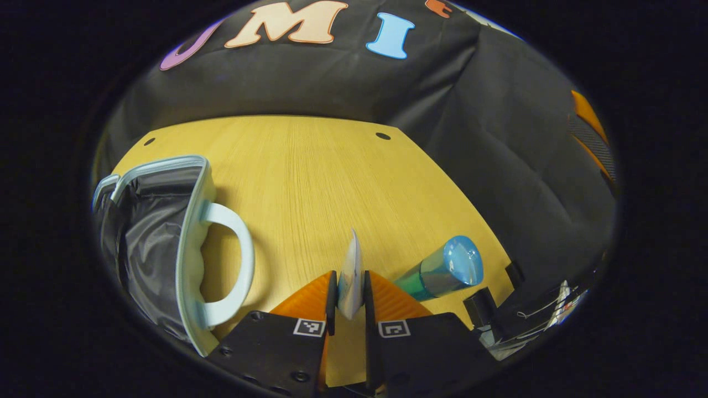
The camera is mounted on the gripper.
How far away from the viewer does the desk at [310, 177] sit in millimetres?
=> 298 mm, roughly.
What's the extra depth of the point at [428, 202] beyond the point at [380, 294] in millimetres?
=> by 230 mm
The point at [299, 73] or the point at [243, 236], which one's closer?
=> The point at [243, 236] is nearer the lens.
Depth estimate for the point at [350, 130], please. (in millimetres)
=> 511 mm, roughly.
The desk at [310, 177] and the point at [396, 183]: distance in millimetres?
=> Around 171 mm.
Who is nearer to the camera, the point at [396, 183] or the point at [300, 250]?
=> That would be the point at [300, 250].
